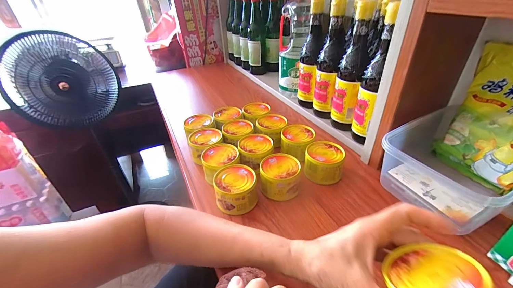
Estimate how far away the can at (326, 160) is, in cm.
45.5
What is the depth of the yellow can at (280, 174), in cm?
43.1
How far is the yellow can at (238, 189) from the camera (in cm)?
40.2
